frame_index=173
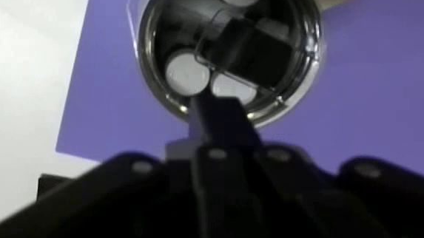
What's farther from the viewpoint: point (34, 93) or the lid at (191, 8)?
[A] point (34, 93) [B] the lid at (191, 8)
[A]

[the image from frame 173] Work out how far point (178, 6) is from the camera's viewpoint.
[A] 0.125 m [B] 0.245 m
[B]

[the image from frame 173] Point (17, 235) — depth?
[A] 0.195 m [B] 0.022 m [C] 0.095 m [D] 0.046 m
[C]

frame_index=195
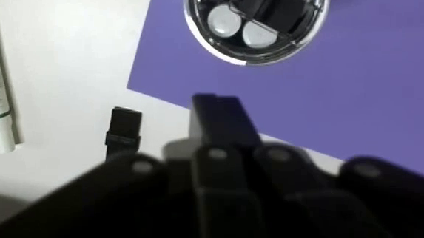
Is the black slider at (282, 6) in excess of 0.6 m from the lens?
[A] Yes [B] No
[B]

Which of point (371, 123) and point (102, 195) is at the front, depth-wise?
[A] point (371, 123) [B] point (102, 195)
[B]

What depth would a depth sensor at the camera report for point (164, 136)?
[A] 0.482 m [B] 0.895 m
[A]

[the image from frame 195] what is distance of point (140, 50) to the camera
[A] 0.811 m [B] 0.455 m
[B]

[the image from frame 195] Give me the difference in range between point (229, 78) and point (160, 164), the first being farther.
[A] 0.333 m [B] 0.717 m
[A]

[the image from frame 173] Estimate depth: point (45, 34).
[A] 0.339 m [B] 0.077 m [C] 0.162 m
[A]

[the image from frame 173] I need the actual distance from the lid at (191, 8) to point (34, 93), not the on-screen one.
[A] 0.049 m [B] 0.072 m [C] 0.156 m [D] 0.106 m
[C]

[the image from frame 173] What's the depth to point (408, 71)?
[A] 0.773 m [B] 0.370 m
[B]

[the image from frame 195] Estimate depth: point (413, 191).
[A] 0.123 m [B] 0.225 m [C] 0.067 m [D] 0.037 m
[A]

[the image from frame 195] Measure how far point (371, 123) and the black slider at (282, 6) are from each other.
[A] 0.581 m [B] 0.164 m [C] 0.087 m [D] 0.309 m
[B]

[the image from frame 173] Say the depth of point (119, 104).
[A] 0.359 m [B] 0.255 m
[A]

